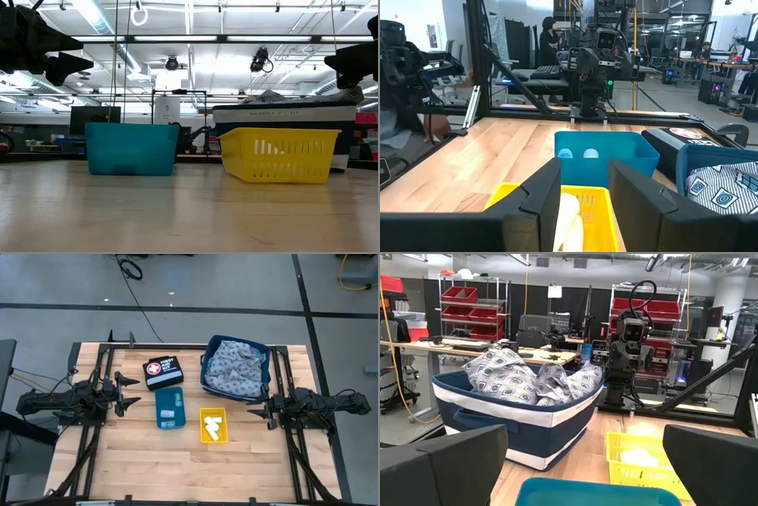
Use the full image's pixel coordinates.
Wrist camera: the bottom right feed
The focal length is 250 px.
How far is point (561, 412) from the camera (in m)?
0.391
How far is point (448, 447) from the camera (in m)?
0.067
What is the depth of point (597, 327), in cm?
390.9
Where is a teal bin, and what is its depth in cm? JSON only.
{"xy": [595, 500], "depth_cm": 30.5}
